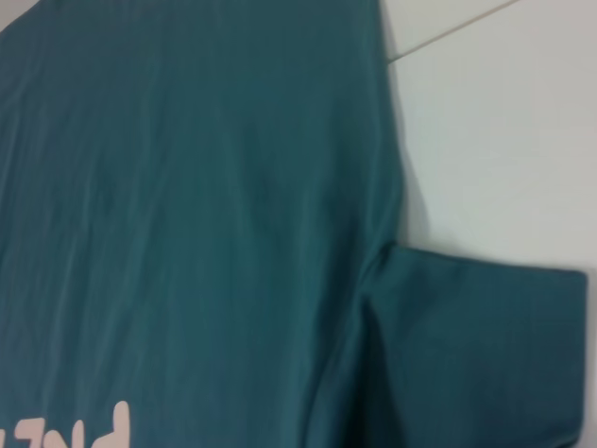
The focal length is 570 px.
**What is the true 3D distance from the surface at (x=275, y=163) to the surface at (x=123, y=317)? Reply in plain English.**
That's roughly 5.1 inches.

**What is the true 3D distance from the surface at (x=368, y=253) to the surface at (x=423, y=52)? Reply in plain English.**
That's roughly 4.5 inches.

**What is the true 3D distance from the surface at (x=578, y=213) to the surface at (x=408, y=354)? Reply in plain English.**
That's roughly 3.4 inches.

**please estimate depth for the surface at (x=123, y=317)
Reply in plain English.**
I'd say 13.6 inches.

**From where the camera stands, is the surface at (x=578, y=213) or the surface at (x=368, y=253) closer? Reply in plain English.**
Should be the surface at (x=578, y=213).

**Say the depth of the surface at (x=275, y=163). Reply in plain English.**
The depth is 12.8 inches.

